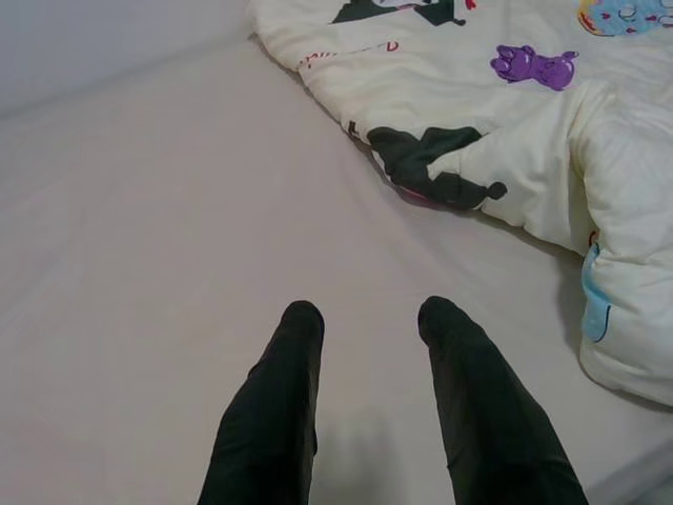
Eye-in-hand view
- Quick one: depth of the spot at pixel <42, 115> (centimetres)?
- Approx. 75.6 centimetres.
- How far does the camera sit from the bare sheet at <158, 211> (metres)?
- Approx. 0.539 metres.
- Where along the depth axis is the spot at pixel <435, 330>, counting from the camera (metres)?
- Approx. 0.094 metres.
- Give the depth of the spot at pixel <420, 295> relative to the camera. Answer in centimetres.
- Approx. 41.3 centimetres.
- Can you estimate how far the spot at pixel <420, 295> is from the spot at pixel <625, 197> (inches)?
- Approx. 7.3 inches.
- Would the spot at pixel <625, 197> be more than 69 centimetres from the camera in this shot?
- No.
